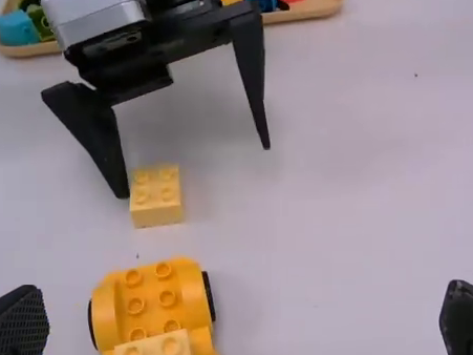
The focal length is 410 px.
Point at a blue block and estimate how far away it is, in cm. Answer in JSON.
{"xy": [15, 29], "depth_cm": 38.9}
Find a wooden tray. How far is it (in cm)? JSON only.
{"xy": [323, 2], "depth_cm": 46.7}
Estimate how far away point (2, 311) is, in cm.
7.9
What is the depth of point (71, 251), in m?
0.255
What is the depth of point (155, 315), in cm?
20.3
